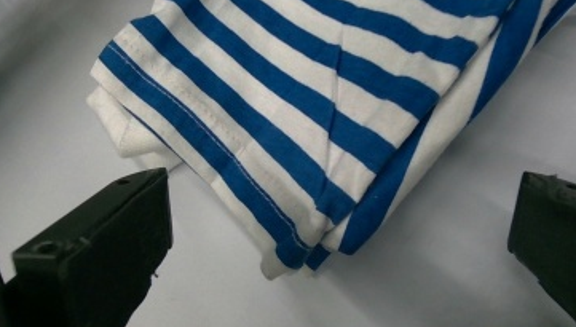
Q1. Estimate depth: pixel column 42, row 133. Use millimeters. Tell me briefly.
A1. Pixel column 42, row 133 is at a depth of 226 mm.

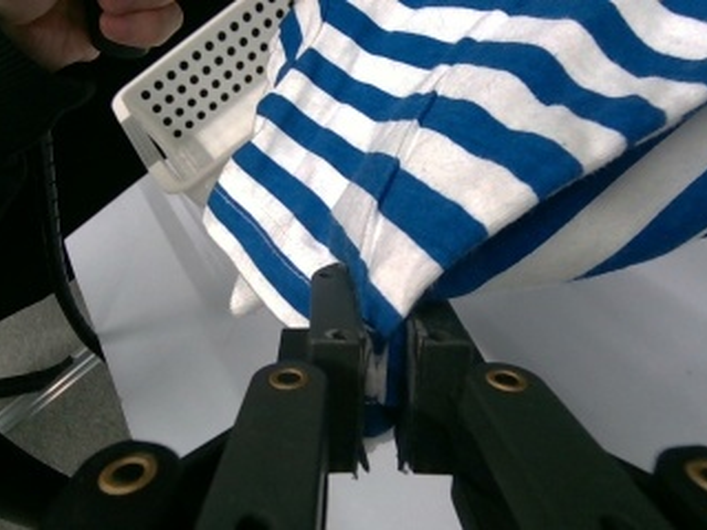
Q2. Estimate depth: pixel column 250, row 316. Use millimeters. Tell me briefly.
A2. Pixel column 250, row 316 is at a depth of 321 mm.

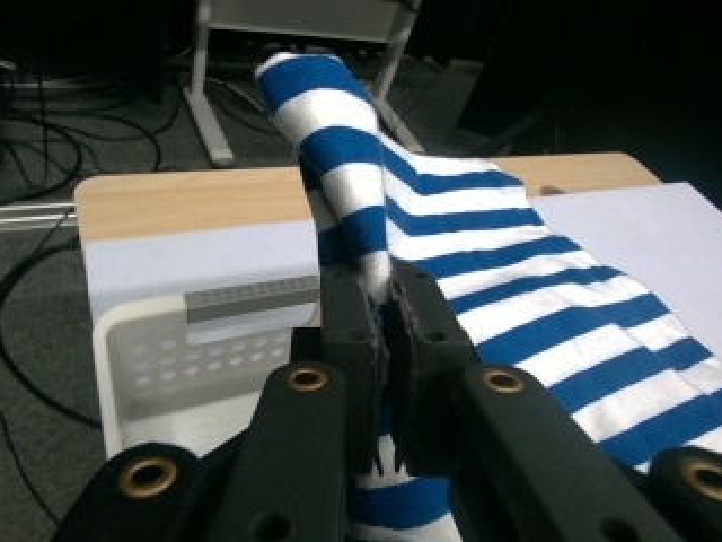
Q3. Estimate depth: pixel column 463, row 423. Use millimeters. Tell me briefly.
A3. Pixel column 463, row 423 is at a depth of 71 mm.

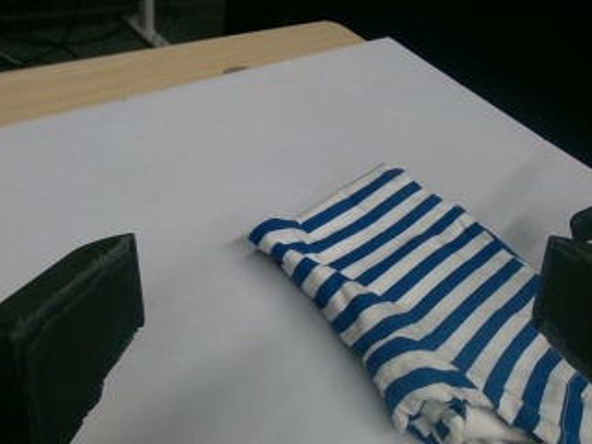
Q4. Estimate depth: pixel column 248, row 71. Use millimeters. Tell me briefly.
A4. Pixel column 248, row 71 is at a depth of 415 mm.

